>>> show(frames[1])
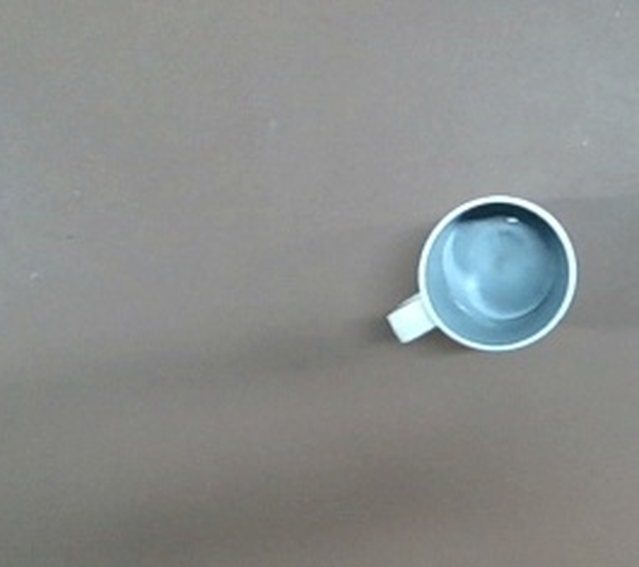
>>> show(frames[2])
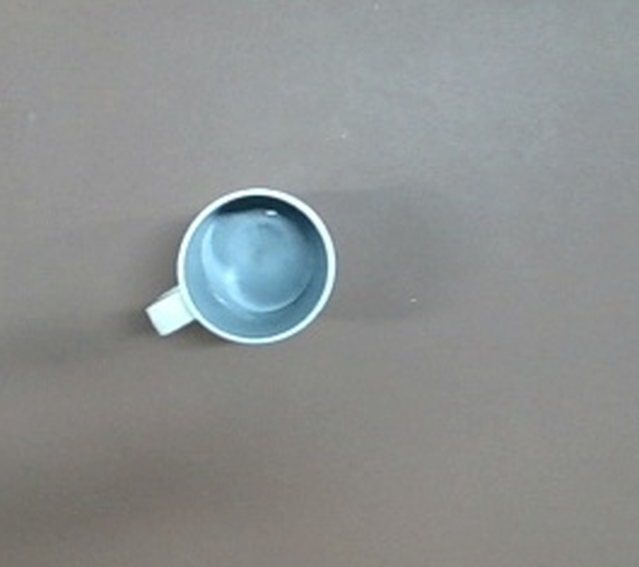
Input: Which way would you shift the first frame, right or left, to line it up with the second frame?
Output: left
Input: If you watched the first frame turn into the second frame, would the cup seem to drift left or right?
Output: left
